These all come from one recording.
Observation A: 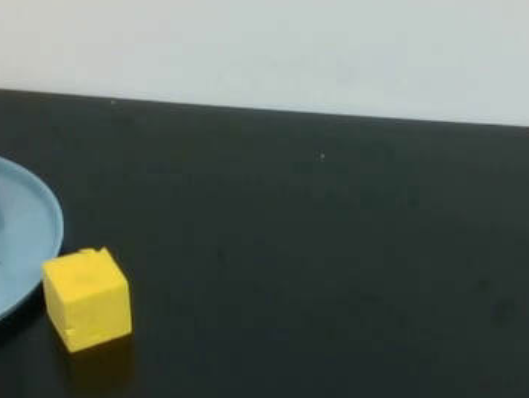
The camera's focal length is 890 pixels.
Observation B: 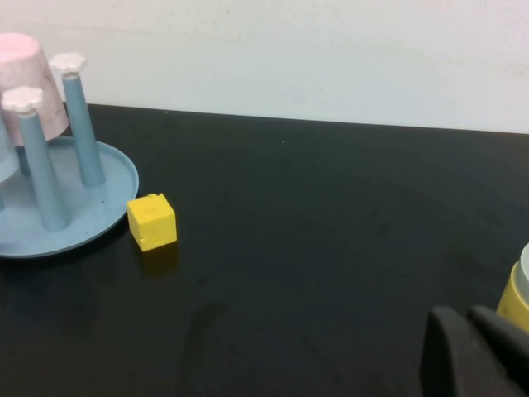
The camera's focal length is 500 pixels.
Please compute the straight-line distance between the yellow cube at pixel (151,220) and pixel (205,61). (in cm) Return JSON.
{"answer_cm": 26.8}
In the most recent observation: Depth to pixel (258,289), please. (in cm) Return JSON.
{"answer_cm": 42.3}
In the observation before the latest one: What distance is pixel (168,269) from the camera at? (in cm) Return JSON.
{"answer_cm": 49.7}
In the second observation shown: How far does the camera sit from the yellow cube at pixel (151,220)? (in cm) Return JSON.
{"answer_cm": 43.4}
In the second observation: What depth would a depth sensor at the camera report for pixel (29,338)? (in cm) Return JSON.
{"answer_cm": 37.2}
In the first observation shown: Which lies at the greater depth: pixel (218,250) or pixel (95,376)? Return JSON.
{"answer": "pixel (218,250)"}
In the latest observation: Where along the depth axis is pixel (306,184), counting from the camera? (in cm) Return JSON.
{"answer_cm": 53.5}
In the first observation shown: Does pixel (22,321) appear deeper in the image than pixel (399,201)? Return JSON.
{"answer": false}
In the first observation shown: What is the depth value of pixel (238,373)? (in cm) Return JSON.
{"answer_cm": 43.7}
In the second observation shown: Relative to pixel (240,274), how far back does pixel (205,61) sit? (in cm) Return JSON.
{"answer_cm": 18.7}
